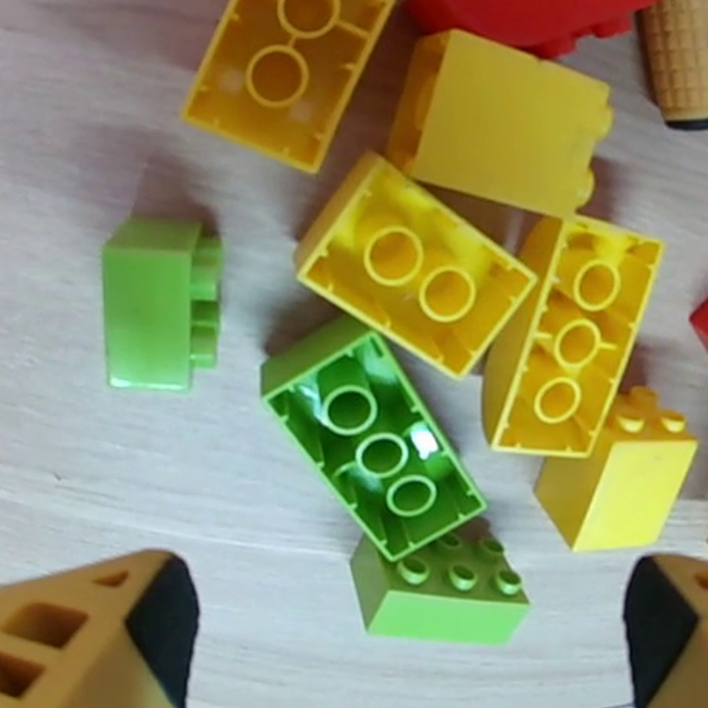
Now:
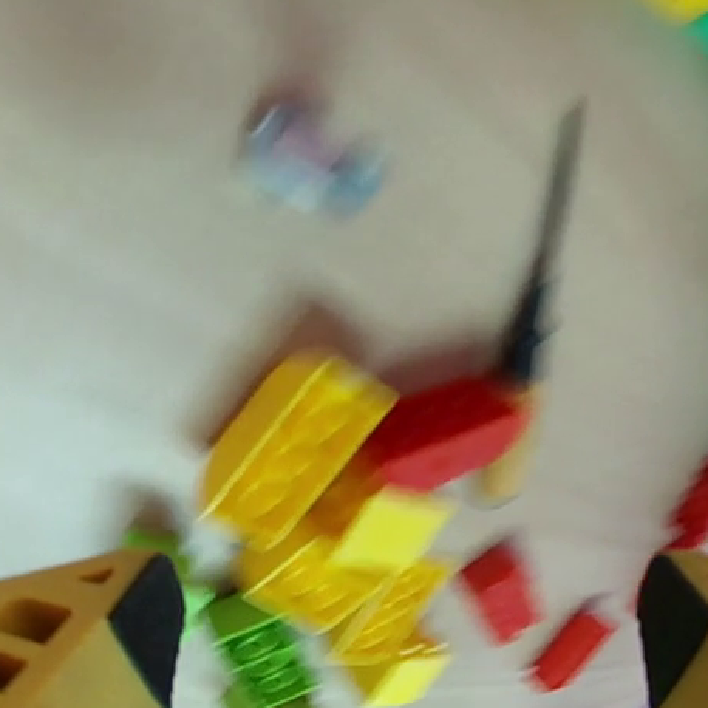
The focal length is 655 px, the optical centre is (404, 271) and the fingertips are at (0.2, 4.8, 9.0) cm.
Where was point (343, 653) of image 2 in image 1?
[512, 425]
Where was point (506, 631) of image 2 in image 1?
out of view
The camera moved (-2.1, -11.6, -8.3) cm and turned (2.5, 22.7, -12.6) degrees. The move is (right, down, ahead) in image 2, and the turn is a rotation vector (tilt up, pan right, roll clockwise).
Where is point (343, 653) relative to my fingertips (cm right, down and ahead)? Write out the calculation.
Same point in image 1: (512, 425)
Lens distortion: too large to triangulate
Estimated depth ≈ 24.4 cm
Right of the camera ≈ -2.6 cm
Down from the camera ≈ 16.5 cm
Offset = (right, down, depth) − fingertips = (-2.6, 16.5, 24.4) − (0.2, 4.8, 9.0) = (-2.8, 11.7, 15.4) cm
Between the fingers? no
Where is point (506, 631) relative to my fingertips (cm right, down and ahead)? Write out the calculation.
Same point in image 1: out of view, so can't triangulate
Estimated depth ≈ 30.6 cm
Right of the camera ≈ 5.4 cm
Down from the camera ≈ 19.3 cm
Offset = (right, down, depth) − fingertips = (5.4, 19.3, 30.6) − (0.2, 4.8, 9.0) = (5.2, 14.5, 21.6) cm
Between the fingers? no
